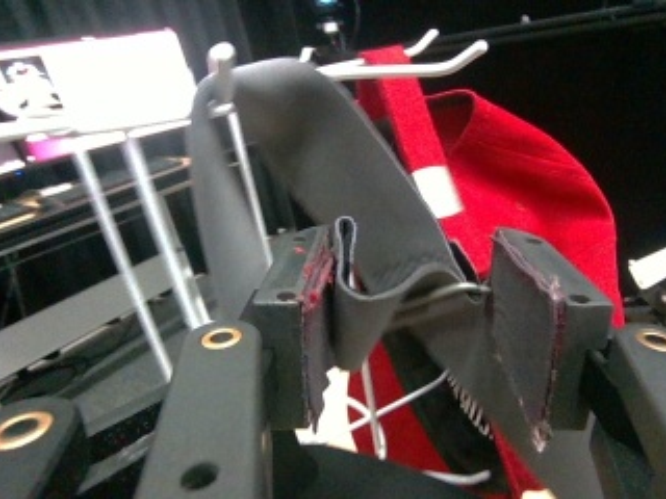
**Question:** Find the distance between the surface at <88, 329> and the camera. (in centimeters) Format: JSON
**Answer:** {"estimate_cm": 172.6}

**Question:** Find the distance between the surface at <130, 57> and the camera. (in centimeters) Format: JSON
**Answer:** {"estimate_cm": 163.6}

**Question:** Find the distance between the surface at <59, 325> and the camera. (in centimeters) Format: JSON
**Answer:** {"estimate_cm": 165.3}

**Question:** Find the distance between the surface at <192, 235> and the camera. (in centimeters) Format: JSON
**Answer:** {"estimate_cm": 245.8}

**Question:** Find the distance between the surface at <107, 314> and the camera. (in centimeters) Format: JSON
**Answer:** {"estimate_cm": 177.0}

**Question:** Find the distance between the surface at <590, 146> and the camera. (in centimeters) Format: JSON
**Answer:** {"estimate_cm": 116.7}

